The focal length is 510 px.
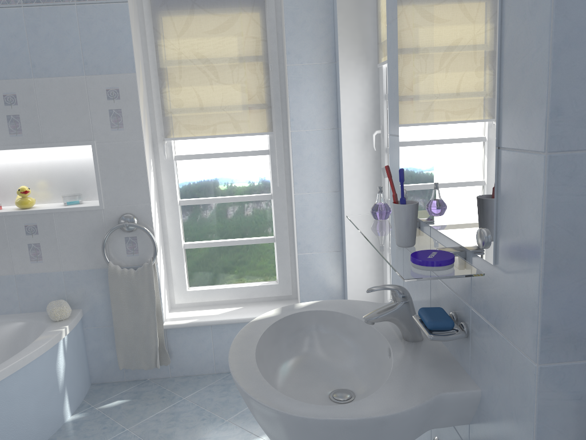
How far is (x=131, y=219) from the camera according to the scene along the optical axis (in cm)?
267

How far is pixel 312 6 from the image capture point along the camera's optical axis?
2.54 meters

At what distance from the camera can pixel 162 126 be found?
2792 mm

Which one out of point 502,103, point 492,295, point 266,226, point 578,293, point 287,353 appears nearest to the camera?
point 578,293

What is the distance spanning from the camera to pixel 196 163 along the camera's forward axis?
113 inches

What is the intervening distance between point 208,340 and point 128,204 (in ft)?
2.86

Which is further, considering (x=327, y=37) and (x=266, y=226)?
(x=266, y=226)

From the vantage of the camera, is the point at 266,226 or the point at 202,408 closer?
the point at 202,408

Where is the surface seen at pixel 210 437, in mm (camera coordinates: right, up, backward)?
(-377, -989, -2312)

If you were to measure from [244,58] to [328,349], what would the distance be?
1810 millimetres

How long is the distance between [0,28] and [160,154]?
96 cm

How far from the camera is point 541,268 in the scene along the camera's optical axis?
772 millimetres

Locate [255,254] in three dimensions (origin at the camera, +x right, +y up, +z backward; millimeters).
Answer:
(-220, -204, -2983)

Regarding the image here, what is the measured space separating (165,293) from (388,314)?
1.91m

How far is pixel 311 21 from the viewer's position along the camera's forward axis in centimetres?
256

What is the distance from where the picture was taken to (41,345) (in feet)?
7.64

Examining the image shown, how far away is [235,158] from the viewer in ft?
9.41

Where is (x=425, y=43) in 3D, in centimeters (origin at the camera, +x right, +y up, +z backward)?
(31, 42, -120)

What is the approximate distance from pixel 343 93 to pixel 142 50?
111 cm

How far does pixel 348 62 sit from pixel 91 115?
1.32 m

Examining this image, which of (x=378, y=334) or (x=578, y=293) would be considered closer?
(x=578, y=293)

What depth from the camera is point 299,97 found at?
103 inches

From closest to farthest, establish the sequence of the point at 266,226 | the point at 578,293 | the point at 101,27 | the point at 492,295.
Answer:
the point at 578,293 → the point at 492,295 → the point at 101,27 → the point at 266,226
